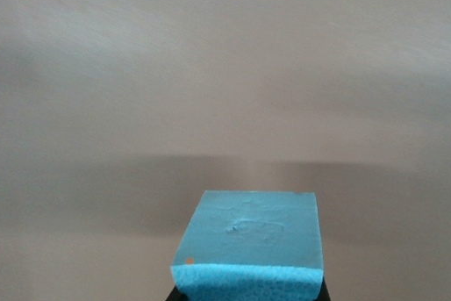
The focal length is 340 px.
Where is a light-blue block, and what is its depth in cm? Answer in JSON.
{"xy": [248, 263], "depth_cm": 12.6}
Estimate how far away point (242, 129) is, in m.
0.269
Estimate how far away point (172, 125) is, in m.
0.266
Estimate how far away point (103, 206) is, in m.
0.285
